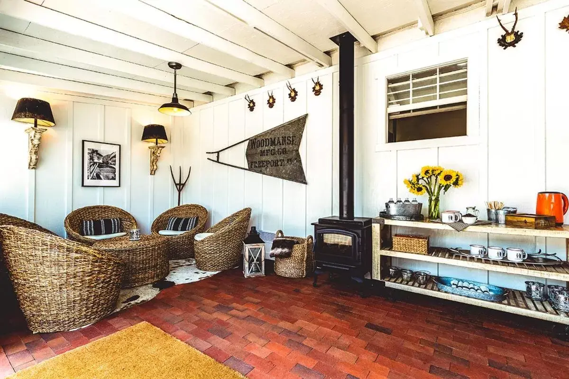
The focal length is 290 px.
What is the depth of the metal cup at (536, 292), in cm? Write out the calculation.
Endpoints: (525, 292), (546, 292)
True size ≈ 17.9 cm
Size in the image = 546 - 525 = 21 px
Depth = focal length × true size / size in the image = 290 × 17.9 / 21 = 247.2 cm
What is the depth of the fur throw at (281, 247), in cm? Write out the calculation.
Endpoints: (272, 243), (297, 243)
True size ≈ 33.6 cm
Size in the image = 297 - 272 = 25 px
Depth = focal length × true size / size in the image = 290 × 33.6 / 25 = 389.8 cm
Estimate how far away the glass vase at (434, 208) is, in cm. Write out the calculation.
Endpoints: (434, 197), (433, 219)
True size ≈ 23.6 cm
Size in the image = √((434 - 433)² + (219 - 197)²) = 22 px
Depth = focal length × true size / size in the image = 290 × 23.6 / 22 = 311.1 cm
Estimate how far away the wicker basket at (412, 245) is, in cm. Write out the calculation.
Endpoints: (392, 242), (429, 245)
True size ≈ 38.6 cm
Size in the image = √((429 - 392)² + (245 - 242)²) = 37 px
Depth = focal length × true size / size in the image = 290 × 38.6 / 37 = 302.5 cm
